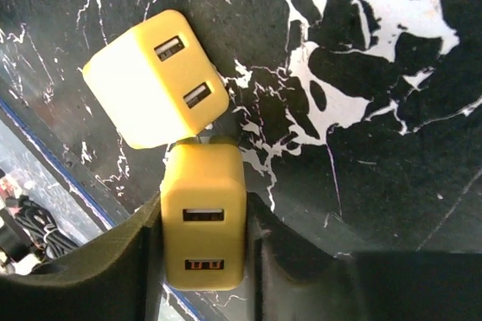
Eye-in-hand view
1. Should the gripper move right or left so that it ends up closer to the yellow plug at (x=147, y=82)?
Left
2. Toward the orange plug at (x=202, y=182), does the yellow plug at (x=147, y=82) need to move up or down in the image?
Down
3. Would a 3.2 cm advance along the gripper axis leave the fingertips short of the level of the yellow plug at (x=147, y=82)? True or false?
False
